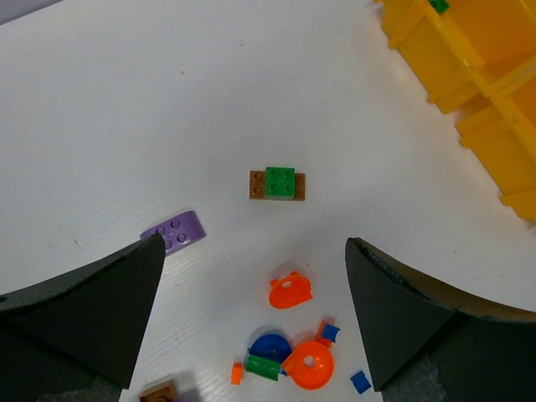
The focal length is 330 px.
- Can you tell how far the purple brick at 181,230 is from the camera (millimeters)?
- 339 millimeters.
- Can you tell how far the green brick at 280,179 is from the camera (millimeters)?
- 351 millimeters.
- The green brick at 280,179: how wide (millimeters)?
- 31 millimeters.
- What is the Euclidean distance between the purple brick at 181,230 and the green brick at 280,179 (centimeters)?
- 12 centimeters.
